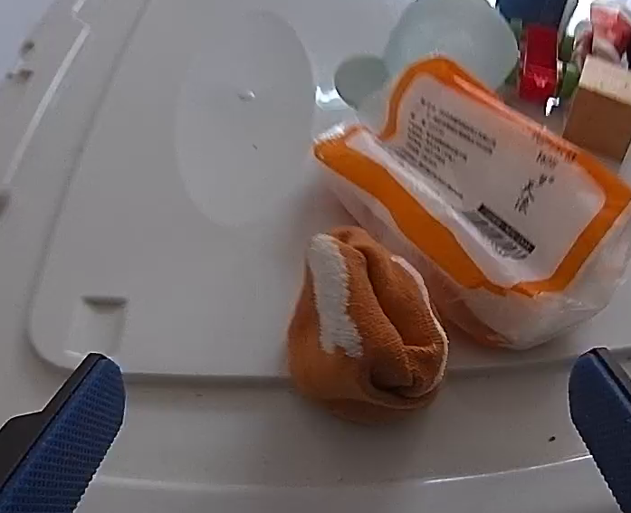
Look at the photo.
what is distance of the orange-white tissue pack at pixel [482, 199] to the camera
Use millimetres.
193 mm
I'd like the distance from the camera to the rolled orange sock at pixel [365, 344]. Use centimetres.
13.6 cm
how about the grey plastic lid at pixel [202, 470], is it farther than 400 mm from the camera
Nope
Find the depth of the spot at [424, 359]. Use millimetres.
138 mm
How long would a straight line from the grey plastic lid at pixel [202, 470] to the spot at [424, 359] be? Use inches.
2.9 in
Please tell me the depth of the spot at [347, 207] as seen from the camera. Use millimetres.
212 mm
